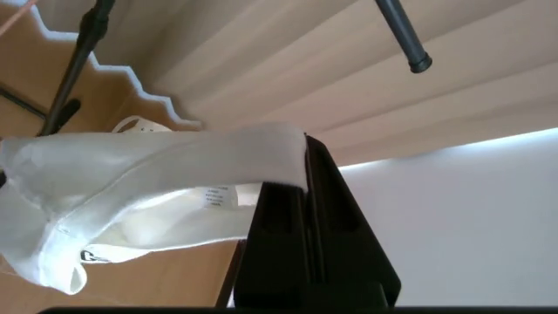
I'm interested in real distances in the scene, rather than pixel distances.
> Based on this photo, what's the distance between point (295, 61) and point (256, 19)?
around 17.3 centimetres
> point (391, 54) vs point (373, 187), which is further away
point (373, 187)
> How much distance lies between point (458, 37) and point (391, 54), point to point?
around 15.8 centimetres
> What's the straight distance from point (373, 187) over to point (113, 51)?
around 119.7 centimetres
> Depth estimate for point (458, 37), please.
around 67.9 centimetres
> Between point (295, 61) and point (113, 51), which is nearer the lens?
point (295, 61)
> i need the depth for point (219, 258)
around 141.1 centimetres
